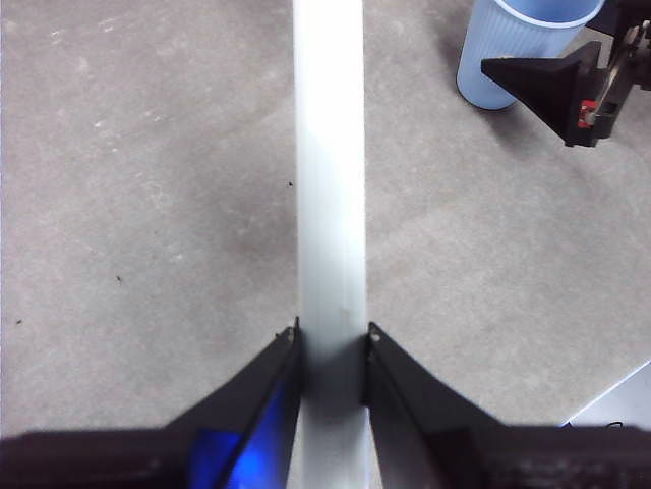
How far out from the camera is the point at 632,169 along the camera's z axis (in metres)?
0.391

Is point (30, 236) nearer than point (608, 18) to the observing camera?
Yes

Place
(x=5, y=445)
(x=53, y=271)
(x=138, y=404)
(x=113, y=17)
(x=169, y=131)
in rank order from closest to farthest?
1. (x=5, y=445)
2. (x=138, y=404)
3. (x=53, y=271)
4. (x=169, y=131)
5. (x=113, y=17)

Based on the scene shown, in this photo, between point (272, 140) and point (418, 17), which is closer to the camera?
point (272, 140)

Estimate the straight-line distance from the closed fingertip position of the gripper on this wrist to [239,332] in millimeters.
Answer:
214

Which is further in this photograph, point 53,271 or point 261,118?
point 261,118

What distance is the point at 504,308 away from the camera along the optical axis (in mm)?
347

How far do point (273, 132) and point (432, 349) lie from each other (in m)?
0.216

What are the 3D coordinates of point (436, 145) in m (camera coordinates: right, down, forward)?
(0.088, -0.085, 0.391)

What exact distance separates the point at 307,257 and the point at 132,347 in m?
0.256

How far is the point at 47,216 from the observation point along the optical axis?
356 mm

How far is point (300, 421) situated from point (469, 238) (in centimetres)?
27.2

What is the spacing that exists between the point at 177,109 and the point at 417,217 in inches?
8.70

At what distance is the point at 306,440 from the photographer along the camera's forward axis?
4.73 inches

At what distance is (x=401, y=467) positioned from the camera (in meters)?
0.093

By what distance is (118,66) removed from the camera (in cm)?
40.4

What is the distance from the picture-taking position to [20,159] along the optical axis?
37.2cm

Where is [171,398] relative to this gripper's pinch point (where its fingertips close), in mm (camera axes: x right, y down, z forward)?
(-110, 78, 183)

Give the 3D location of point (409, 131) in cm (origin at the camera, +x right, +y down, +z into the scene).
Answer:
(6.5, -9.7, 39.5)

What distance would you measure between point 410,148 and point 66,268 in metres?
0.284

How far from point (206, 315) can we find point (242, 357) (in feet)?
0.132

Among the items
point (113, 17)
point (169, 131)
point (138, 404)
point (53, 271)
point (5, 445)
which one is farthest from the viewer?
point (113, 17)

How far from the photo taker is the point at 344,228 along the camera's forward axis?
0.118 meters

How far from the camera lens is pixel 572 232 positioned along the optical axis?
36.9 centimetres

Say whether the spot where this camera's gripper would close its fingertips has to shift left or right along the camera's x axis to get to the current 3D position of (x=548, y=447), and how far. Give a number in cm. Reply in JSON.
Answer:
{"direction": "right", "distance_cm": 2.5}

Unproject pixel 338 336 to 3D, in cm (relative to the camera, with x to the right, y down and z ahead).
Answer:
(0.1, 2.3, 11.8)

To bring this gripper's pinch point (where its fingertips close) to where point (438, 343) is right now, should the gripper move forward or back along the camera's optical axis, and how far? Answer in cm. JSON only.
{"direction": "forward", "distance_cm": 20.4}
